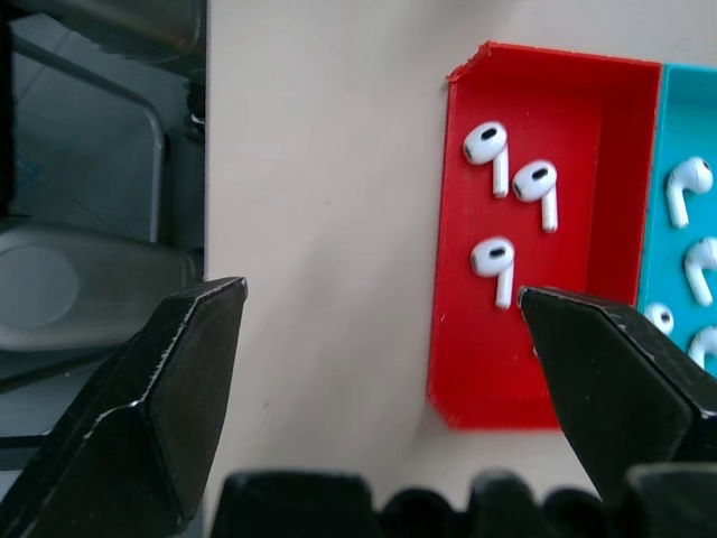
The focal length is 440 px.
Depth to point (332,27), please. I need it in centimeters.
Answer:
It's roughly 17.8 cm from the lens.
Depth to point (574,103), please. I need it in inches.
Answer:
7.5 in from the camera.
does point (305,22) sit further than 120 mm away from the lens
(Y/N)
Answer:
Y
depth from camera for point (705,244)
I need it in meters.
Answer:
Approximately 0.194 m.
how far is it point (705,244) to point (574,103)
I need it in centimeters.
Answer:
Close to 8.6 cm.
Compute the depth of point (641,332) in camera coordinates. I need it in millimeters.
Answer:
Its depth is about 69 mm.
